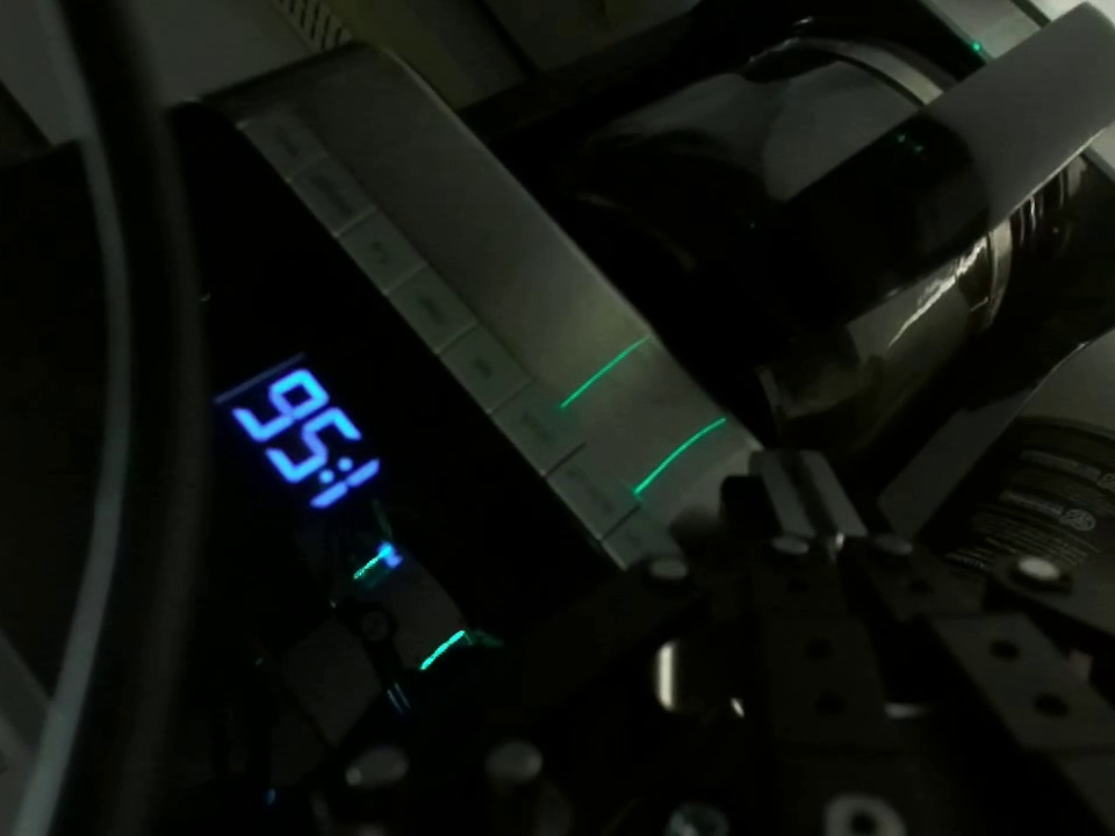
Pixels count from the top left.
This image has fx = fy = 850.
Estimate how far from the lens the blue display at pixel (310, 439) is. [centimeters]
Roughly 15.4 centimeters
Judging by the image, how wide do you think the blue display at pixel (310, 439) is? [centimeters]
Roughly 1.5 centimeters
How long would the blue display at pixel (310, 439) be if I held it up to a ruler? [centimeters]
Roughly 2.7 centimeters
